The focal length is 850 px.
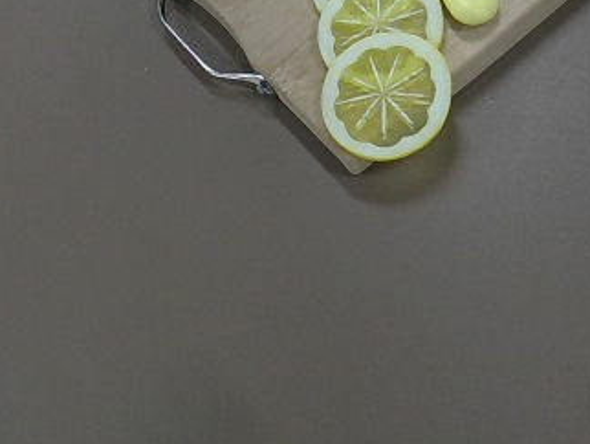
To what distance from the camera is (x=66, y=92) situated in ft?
1.51

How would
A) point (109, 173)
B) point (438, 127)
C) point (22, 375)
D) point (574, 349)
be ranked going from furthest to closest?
1. point (109, 173)
2. point (22, 375)
3. point (438, 127)
4. point (574, 349)

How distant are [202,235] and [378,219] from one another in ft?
0.28

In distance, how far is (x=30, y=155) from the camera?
0.45 metres

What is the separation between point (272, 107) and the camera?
0.42 meters

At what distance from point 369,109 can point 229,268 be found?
96mm

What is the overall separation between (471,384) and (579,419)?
4.2cm

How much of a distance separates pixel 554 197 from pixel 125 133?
21.4 cm

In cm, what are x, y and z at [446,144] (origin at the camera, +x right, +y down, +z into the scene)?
(6.8, -3.5, 38.5)

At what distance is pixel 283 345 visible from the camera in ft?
1.22

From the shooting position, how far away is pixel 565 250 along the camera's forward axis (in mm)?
352

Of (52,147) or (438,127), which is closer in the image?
(438,127)

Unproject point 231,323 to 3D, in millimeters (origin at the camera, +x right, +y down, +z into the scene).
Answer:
(-28, 46, 381)

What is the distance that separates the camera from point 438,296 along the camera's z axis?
0.36 metres

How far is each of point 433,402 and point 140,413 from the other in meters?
0.13

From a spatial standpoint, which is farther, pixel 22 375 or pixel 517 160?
pixel 22 375

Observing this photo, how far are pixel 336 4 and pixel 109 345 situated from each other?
7.54 inches

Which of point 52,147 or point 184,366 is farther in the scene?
point 52,147

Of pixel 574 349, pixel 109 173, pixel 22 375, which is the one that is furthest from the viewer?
pixel 109 173

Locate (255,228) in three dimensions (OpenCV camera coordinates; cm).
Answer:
(-1.8, 0.3, 39.6)

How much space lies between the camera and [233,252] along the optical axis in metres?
0.40

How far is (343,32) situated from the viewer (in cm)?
39.6

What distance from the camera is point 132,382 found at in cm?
38.5
